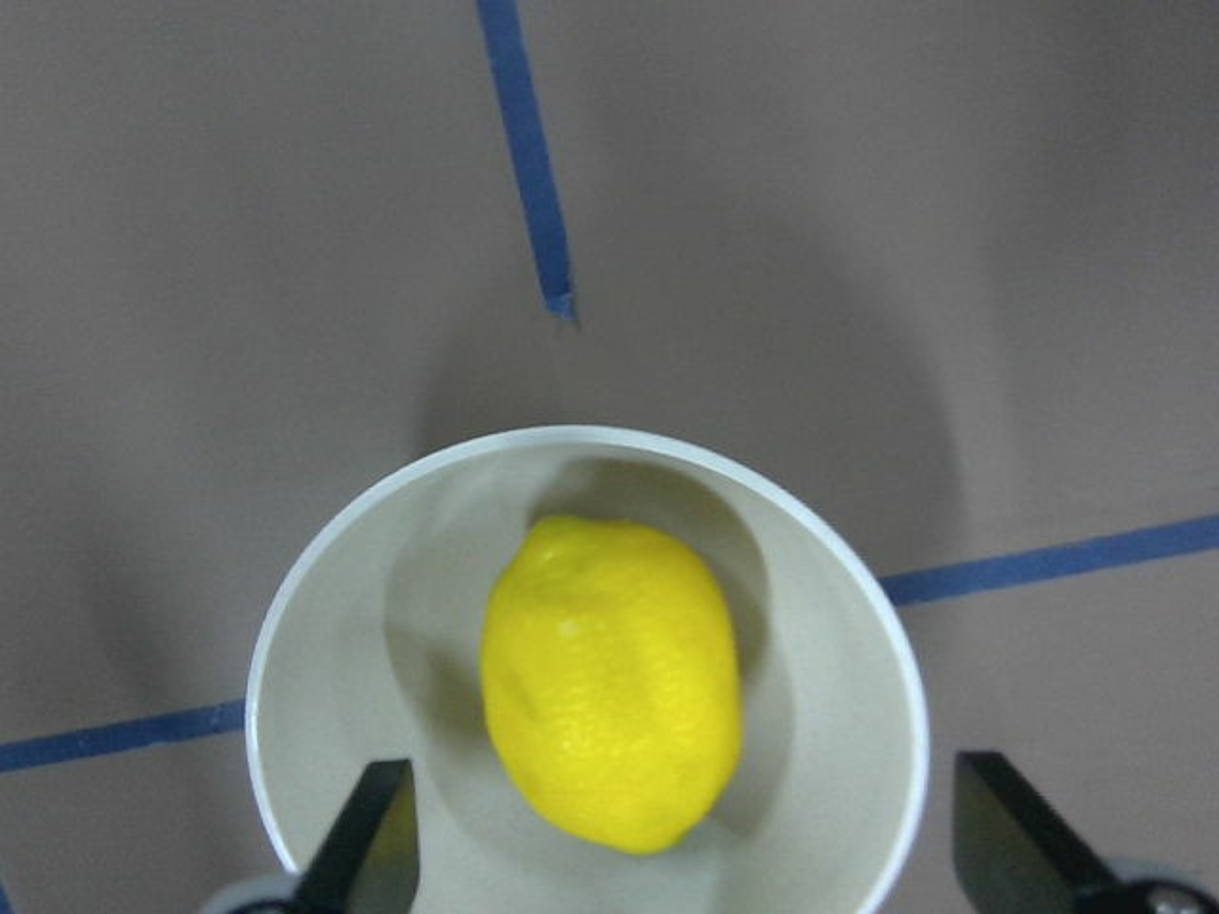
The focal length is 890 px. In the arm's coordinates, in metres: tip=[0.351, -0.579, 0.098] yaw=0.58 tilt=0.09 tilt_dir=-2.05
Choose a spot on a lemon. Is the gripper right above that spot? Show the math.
Lemon: at (612, 686)
Where the gripper would land: (680, 681)
Gap right in the image ~ -0.015 m
Gap up in the image ~ 0.000 m
Image right, in the arm's axes = (cos(yaw), sin(yaw)) = (cos(0.58), sin(0.58)) = (0.836, 0.548)
Image up, in the arm's axes = (-sin(yaw), cos(yaw)) = (-0.548, 0.836)
Move = gap right * image right + gap up * image up = -0.015 * (0.836, 0.548) + 0.000 * (-0.548, 0.836) = (-0.013, -0.008) m
Goal = tip + move = (0.351, -0.579) + (-0.013, -0.008) = (0.338, -0.587) m
Distance to move = sqrt((-0.013)**2 + (-0.008)**2) = 0.015 m
Lined up (within 0.02 m)? 0.015 < 0.02, so yes
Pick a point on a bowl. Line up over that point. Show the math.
Bowl: at (366, 655)
Where the gripper would land: (680, 681)
Gap right in the image ~ -0.082 m
Gap up in the image ~ -0.004 m
Image right, in the arm's axes = (cos(yaw), sin(yaw)) = (cos(0.58), sin(0.58)) = (0.836, 0.548)
Image up, in the arm's axes = (-sin(yaw), cos(yaw)) = (-0.548, 0.836)
Move = gap right * image right + gap up * image up = -0.082 * (0.836, 0.548) + (-0.004) * (-0.548, 0.836) = (-0.066, -0.048) m
Goal = tip + move = (0.351, -0.579) + (-0.066, -0.048) = (0.285, -0.627) m
Distance to move = sqrt((-0.066)**2 + (-0.048)**2) = 0.082 m
Lined up before the move (within 0.02 m)? 0.082 >= 0.02, so no
